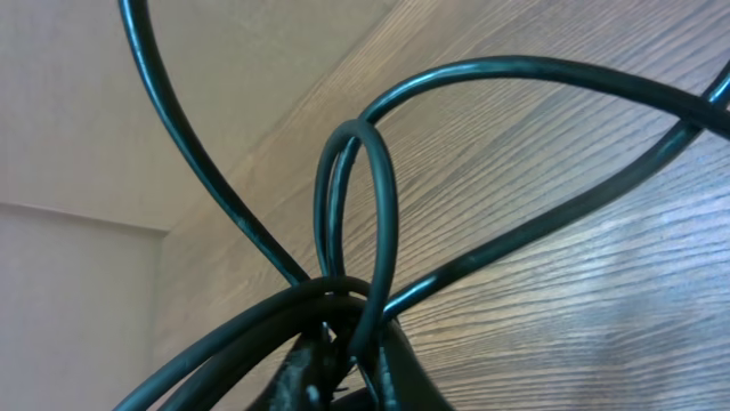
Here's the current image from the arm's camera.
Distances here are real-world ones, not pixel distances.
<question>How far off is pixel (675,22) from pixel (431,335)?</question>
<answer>12.4 inches</answer>
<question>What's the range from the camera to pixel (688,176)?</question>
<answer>9.5 inches</answer>
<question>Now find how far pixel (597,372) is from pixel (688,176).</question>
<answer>5.7 inches</answer>
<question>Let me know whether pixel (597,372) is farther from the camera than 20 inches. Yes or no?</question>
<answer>No</answer>
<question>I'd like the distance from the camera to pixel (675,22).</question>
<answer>10.4 inches</answer>
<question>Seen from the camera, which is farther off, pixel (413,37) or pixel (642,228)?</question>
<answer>Pixel (413,37)</answer>
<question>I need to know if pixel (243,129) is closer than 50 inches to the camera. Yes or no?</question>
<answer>Yes</answer>
